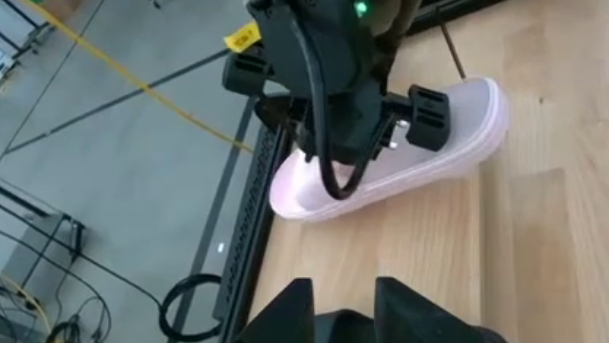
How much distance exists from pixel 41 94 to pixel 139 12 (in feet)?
4.354

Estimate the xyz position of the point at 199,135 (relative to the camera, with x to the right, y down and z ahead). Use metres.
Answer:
(-0.593, -0.201, 2.675)

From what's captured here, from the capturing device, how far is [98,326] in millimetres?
2124

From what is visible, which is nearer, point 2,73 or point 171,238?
point 171,238

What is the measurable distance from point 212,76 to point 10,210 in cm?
158.3

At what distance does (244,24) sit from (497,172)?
293.5 centimetres

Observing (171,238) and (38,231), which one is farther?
(38,231)

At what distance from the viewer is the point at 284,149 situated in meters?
0.695

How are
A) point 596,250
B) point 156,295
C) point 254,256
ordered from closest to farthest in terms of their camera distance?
point 596,250
point 254,256
point 156,295

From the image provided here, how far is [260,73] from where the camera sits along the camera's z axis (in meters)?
0.361

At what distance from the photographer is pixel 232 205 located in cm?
211.9

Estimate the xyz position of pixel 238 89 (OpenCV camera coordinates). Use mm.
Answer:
(-50, -62, 367)

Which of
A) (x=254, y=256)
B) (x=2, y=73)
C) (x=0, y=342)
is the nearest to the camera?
(x=254, y=256)

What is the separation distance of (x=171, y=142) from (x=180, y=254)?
909 mm

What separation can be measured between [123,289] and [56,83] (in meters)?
3.436

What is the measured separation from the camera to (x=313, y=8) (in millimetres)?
250

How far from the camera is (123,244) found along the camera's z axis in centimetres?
242.6

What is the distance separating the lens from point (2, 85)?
560.0 centimetres

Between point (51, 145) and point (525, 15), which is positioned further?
point (51, 145)

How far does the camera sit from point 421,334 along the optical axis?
0.074 m

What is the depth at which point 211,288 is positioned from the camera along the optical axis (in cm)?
180.0

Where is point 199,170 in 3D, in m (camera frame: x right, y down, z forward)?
(-0.544, -0.004, 2.441)

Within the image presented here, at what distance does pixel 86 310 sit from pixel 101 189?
3.029 ft
